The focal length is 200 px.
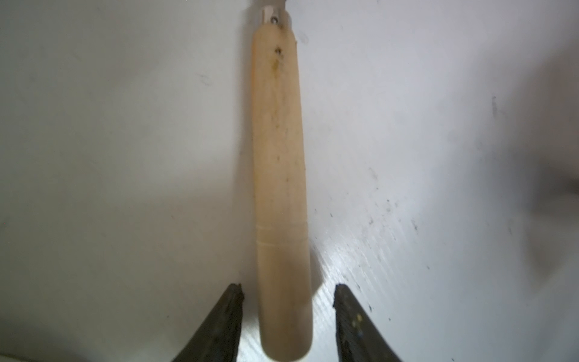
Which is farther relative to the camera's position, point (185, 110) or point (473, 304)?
point (473, 304)

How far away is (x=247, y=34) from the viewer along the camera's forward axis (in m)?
0.096

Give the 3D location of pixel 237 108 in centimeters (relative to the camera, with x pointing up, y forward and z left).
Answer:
(3.2, 9.6, 2.4)

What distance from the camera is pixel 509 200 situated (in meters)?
0.134

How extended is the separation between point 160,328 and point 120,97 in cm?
9.6

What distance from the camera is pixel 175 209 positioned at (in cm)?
9.1

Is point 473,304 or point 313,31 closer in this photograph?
point 313,31

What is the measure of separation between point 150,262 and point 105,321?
28mm

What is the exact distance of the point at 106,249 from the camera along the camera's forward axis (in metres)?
0.085

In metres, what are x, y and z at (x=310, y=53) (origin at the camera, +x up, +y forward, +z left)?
(0.061, 0.103, -0.011)

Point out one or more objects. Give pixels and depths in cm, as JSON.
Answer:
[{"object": "sickle", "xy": [281, 188], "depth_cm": 8.6}, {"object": "white table", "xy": [125, 157], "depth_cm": 8.6}]

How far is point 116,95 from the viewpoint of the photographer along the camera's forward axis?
0.280 feet

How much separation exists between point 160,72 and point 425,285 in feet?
0.572

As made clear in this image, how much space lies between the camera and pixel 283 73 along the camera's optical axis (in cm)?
8.7

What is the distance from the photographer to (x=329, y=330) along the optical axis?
0.354 feet

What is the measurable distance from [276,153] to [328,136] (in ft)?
0.111

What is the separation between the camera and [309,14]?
0.103 meters
